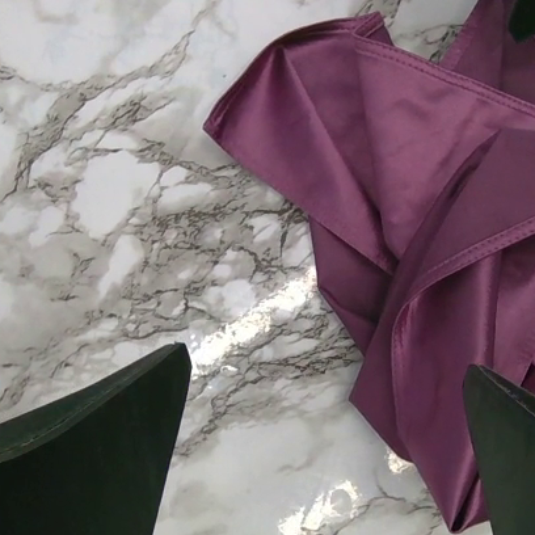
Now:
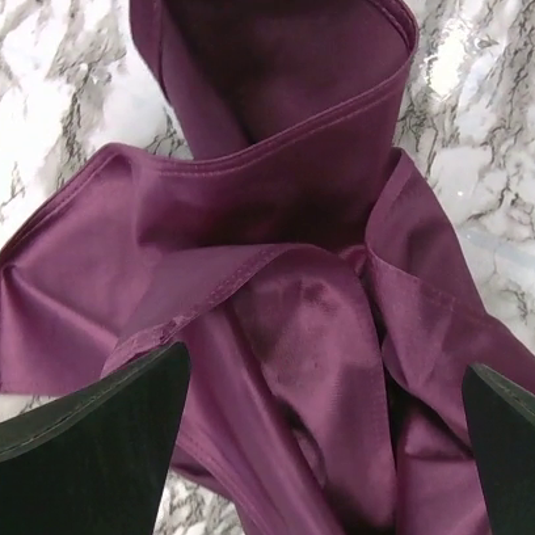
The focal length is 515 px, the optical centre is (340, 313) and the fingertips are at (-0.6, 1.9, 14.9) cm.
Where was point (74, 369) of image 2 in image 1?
[291, 162]
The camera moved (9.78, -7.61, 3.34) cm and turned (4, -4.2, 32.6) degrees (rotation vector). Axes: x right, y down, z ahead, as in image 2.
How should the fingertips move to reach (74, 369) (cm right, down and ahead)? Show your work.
In image 1: (291, 162)
Lens distortion: small
Without the rotation = (291, 162) rotated by (-4, 4.2, -32.6) degrees = (266, 238)
Disparity in x = 266 - 74 = 192 px
Pixels from centre = 266 - 340 = -74 px
Depth = (focal length · move right - pixels from centre · move ahead) / disparity = (515 · 9.78 - (-74) · 3.34) / 192 = (5036.7 - (-247.16)) / 192 = 5283.86 / 192 = 27.5 cm
Right of the camera = (x - centre x) · depth / focal length = (74 - 340) · 27.5 / 515 = -14.2 cm
Down from the camera = (y - centre y) · depth / focal length = (369 - 313) · 27.5 / 515 = 3.0 cm
Offset = (right, down, depth) - fingertips = (-14.2, 3.0, 27.5) - (-0.6, 1.9, 14.9) = (-13.6, 1.1, 12.6) cm
Between the fingers? no
